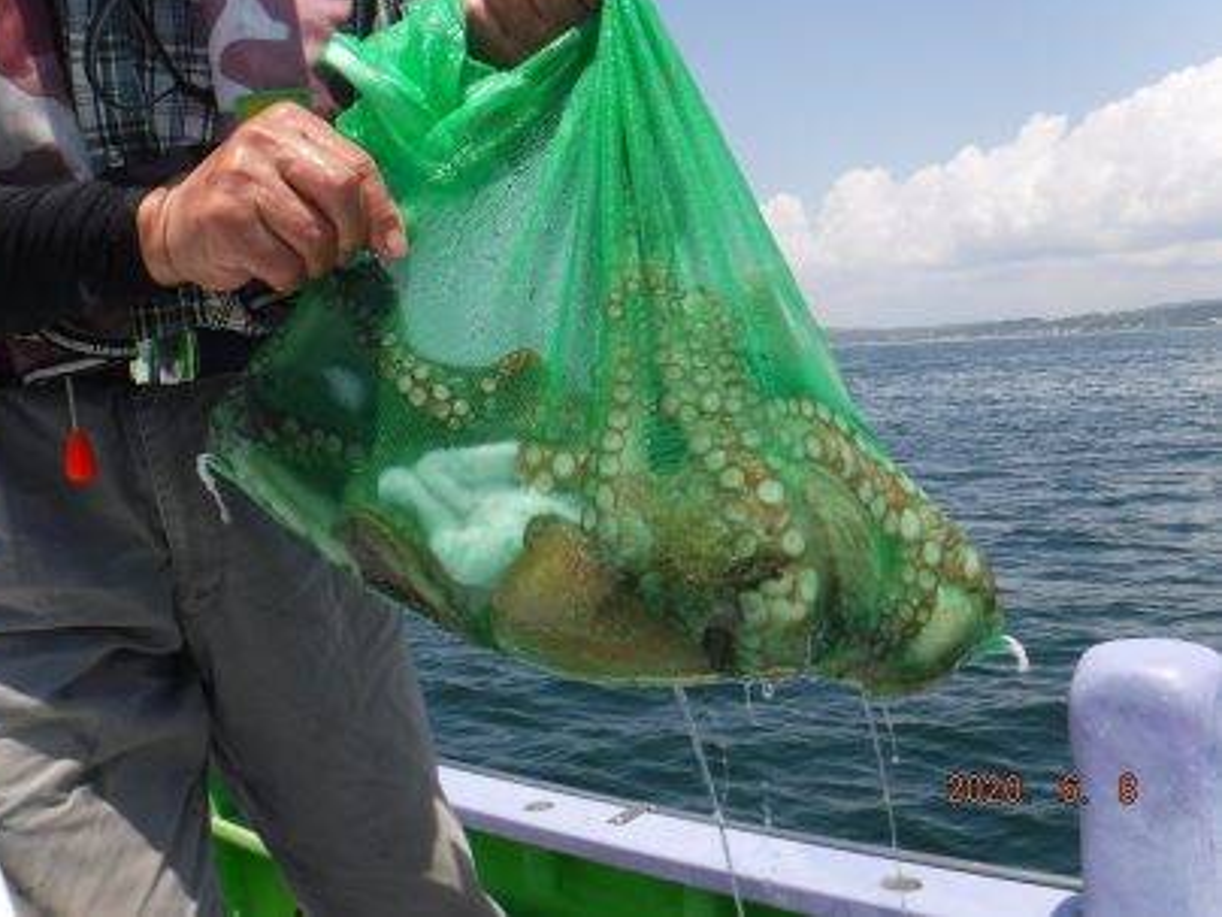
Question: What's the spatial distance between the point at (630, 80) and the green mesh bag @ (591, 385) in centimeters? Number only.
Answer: 14.1

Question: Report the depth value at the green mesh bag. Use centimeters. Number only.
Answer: 88.4

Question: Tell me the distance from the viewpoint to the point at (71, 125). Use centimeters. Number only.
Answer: 99.1

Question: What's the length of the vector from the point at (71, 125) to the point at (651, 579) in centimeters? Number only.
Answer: 37.9

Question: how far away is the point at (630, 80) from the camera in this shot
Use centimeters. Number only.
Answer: 90.0

